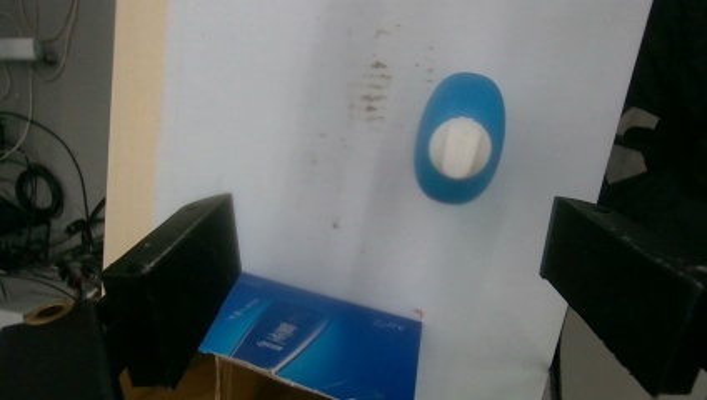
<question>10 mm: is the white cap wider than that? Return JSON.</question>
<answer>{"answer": true}</answer>
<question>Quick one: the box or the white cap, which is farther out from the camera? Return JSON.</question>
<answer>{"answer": "box"}</answer>
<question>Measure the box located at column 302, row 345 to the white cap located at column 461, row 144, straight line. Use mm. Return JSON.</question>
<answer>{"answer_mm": 226}</answer>
